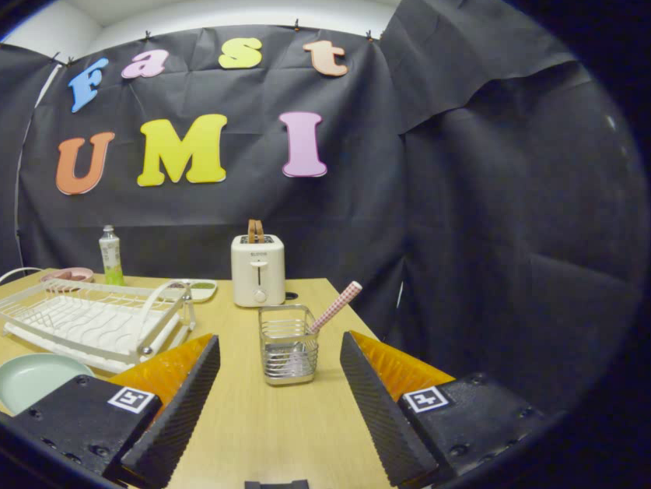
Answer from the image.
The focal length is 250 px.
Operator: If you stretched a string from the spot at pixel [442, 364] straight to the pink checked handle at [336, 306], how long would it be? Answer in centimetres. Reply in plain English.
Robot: The straight-line distance between the spot at pixel [442, 364] and the pink checked handle at [336, 306] is 69.4 centimetres.
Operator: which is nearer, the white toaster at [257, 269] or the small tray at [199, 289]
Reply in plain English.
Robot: When the white toaster at [257, 269] and the small tray at [199, 289] are compared by distance to the camera, the closer is the white toaster.
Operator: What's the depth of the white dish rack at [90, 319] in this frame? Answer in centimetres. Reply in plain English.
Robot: The estimated depth of the white dish rack at [90, 319] from the camera is 31.0 centimetres.
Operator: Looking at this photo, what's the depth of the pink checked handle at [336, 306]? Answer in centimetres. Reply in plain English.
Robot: In this image, the depth of the pink checked handle at [336, 306] is roughly 28.8 centimetres.
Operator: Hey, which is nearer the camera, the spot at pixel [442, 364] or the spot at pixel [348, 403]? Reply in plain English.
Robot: In the depth comparison of the spot at pixel [442, 364] and the spot at pixel [348, 403], the closer one is the spot at pixel [348, 403].
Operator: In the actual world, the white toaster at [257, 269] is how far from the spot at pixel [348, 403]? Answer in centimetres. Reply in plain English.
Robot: From the white toaster at [257, 269] to the spot at pixel [348, 403] it is 37.7 centimetres.
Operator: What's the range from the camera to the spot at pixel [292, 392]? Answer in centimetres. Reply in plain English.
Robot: From the lens, the spot at pixel [292, 392] is about 25.9 centimetres away.
